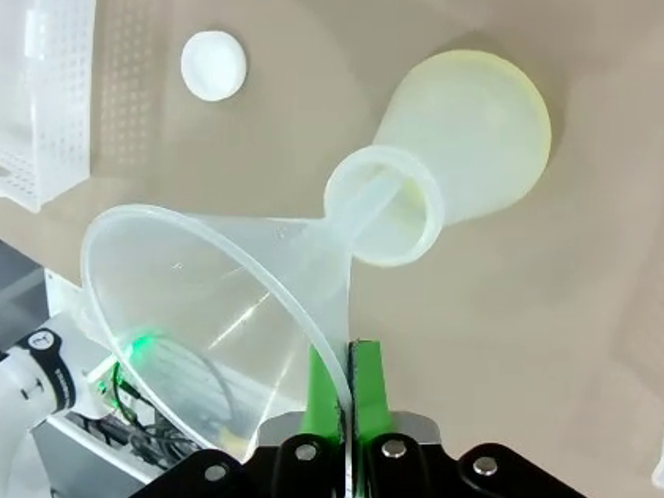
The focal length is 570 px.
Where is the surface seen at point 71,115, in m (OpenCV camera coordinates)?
(-0.238, -0.121, 0.477)

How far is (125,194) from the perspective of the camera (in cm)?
51.7

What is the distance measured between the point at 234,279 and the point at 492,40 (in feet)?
0.78

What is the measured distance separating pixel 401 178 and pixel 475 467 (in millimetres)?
128

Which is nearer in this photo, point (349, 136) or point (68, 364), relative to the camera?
point (349, 136)

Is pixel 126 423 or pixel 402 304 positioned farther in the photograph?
pixel 126 423

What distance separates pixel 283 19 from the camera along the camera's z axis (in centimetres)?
38.1

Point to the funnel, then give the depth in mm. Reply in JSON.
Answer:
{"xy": [218, 309], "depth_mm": 186}

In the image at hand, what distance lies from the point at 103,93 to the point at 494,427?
44.7 centimetres

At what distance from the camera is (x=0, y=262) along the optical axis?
233.7 cm

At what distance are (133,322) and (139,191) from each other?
14.01 inches

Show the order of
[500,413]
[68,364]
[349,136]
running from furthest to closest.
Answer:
[68,364], [500,413], [349,136]

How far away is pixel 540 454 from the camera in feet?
1.39

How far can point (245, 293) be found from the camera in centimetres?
18.9

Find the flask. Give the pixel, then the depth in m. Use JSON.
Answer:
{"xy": [464, 144], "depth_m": 0.242}

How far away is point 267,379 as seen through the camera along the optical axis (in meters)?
0.18

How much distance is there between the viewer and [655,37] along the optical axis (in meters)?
0.28

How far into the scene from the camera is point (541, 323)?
38.4 centimetres

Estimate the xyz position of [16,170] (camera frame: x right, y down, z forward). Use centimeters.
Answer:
(-32.0, -7.7, 51.5)
